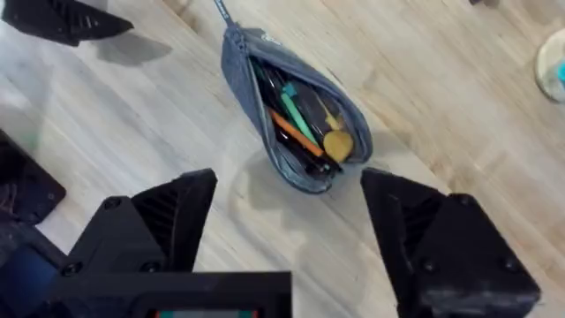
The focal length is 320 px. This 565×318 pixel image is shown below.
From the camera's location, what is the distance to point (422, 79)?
0.439 meters

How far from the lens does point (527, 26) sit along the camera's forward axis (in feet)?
1.417

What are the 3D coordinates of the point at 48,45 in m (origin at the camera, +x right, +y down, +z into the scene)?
(-0.328, -0.151, 0.446)

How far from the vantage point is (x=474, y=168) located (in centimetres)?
44.6

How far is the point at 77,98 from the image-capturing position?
1.478ft

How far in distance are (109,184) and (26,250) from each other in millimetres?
1295

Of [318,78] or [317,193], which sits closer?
[318,78]

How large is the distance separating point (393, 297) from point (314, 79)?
33.1 cm

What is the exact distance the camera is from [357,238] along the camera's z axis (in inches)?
17.99

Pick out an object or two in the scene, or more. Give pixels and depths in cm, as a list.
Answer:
- orange pen (291,132): 40.9 cm
- green pen (293,112): 40.9 cm

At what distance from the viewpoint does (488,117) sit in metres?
0.441

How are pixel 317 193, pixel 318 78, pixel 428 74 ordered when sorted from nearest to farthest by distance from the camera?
pixel 318 78, pixel 317 193, pixel 428 74

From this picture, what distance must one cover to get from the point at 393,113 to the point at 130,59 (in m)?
0.370

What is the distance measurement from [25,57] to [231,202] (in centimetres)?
35.0

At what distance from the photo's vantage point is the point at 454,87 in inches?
17.29

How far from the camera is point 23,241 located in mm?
1368

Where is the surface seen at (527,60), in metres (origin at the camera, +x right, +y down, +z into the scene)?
(0.325, -0.127, 0.435)

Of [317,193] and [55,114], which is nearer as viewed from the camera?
[317,193]
